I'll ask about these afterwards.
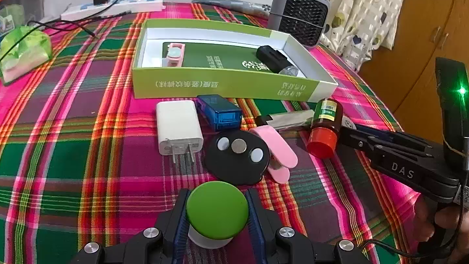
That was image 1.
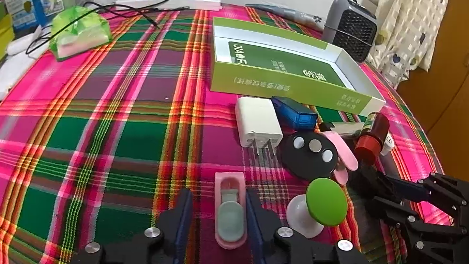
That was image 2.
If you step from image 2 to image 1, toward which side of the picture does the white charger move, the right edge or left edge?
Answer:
Left edge
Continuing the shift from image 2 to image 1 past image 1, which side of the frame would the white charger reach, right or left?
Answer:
Left
